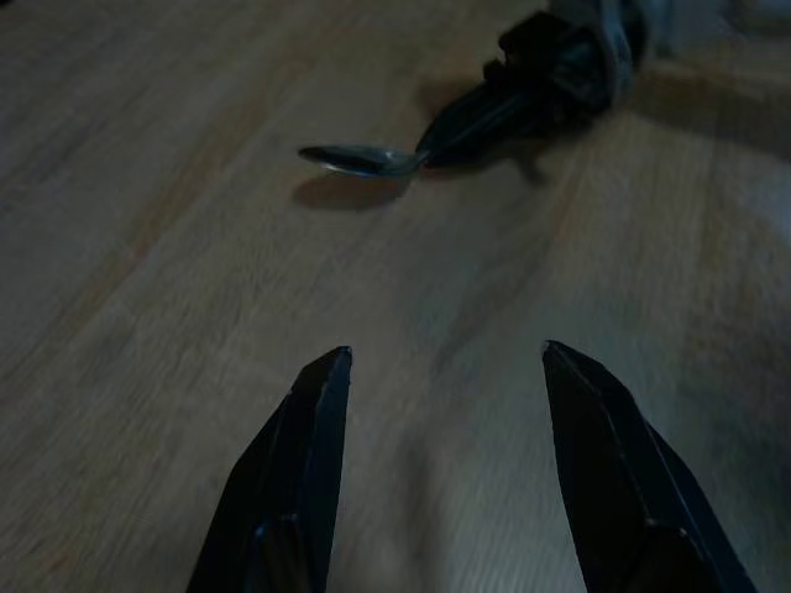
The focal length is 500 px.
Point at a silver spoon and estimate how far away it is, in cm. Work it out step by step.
Pixel: (363, 161)
Edges: (299, 154), (419, 166)
Apparent span = sqrt((419 - 299)^2 + (166 - 154)^2) = 121 px
Physical span: about 6.5 cm
Depth = focal length * physical span / apparent span = 500 * 6.5 / 121 = 26.9 cm
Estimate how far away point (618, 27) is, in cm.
23.9
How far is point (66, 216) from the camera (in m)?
0.251
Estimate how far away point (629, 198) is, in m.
0.270
